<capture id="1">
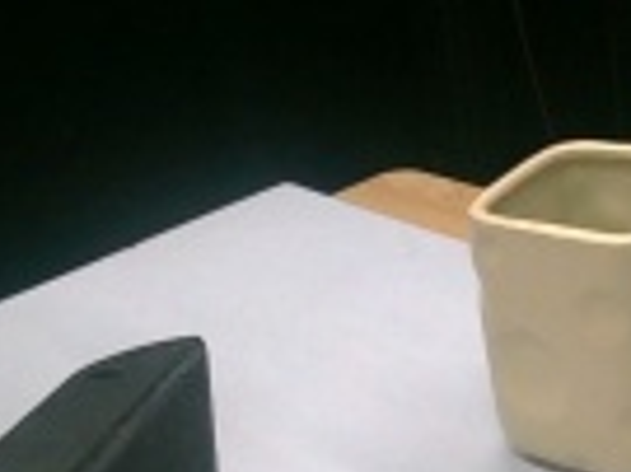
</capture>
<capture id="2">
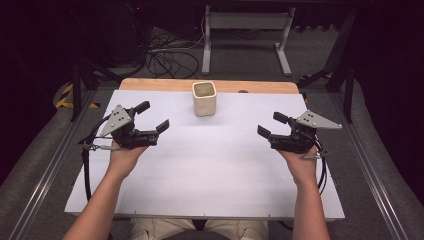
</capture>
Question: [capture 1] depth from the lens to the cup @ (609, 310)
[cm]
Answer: 33.0 cm.

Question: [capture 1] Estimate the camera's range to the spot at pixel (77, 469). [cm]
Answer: 7.9 cm.

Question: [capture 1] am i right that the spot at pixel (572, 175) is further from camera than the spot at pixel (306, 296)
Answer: Nope.

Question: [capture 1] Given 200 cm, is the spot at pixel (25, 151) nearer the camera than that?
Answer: Yep.

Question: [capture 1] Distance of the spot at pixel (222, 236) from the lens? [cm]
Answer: 68.5 cm.

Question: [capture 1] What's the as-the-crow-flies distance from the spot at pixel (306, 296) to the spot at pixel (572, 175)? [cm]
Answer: 21.6 cm.

